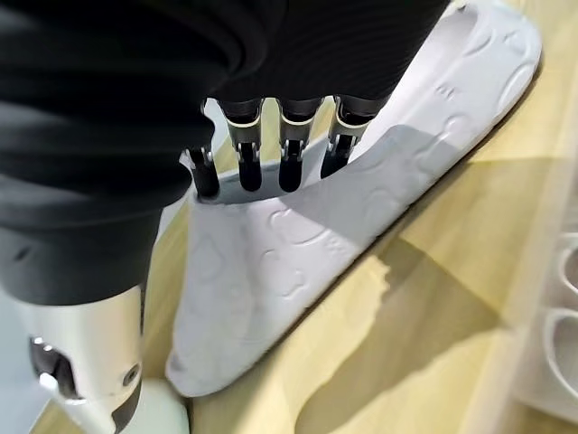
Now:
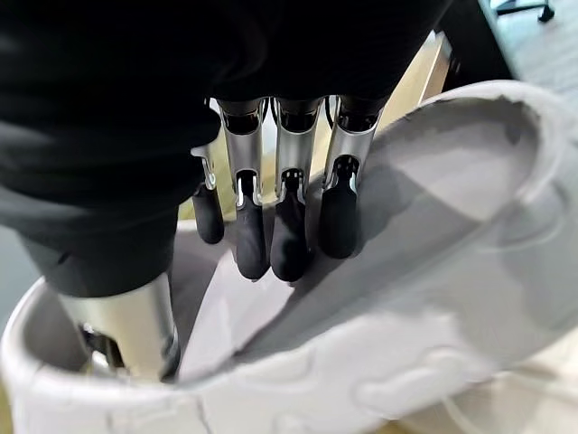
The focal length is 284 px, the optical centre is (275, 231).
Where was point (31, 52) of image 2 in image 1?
on the gripper
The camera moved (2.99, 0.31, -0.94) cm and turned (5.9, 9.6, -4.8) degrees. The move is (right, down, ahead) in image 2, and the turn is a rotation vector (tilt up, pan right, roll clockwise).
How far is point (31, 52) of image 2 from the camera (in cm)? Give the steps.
Same point in image 1: it moves with the camera, so can't triangulate
Estimated depth ≈ 3.8 cm
